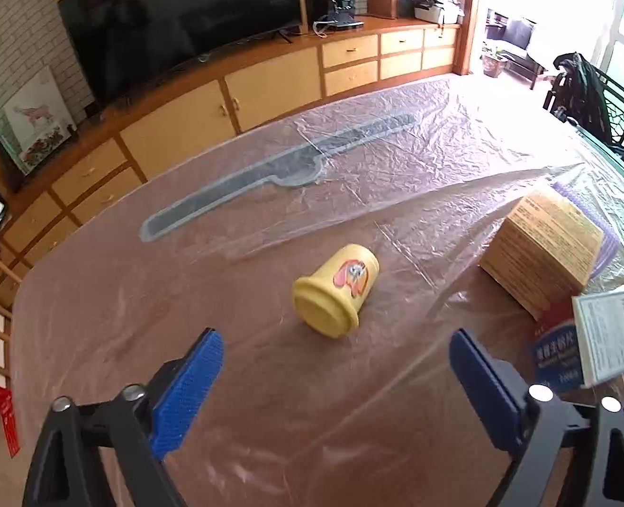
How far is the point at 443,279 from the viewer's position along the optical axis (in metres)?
0.157

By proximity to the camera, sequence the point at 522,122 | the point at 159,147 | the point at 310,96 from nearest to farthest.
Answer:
the point at 522,122 → the point at 159,147 → the point at 310,96

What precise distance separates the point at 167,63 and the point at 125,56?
25.1cm

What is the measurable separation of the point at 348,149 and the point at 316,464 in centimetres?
22.3

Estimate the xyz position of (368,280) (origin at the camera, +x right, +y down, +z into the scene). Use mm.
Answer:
(28, 13, 140)

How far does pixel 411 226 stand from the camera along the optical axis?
7.09 inches

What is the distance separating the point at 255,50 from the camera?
1.304 meters

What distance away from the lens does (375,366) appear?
13.5 cm

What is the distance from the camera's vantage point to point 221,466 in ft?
0.370

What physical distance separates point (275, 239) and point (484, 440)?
0.170m

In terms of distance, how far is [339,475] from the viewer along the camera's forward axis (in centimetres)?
10.7

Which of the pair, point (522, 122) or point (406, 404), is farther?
point (522, 122)

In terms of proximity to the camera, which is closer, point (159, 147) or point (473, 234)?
point (473, 234)

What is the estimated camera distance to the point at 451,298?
0.491ft

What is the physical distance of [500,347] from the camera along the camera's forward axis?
129mm

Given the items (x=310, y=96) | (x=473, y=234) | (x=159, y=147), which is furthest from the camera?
(x=310, y=96)

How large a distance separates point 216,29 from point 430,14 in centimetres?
155.4

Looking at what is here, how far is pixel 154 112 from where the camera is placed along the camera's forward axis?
113.6 cm

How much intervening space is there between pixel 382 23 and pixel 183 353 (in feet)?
7.270

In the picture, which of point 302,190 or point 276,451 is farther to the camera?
point 302,190

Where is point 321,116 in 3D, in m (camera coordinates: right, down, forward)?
(0.007, -0.134, 0.264)

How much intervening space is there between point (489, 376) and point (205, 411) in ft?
0.437

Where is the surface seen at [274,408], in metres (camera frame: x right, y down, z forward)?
(-0.020, 0.076, 0.129)
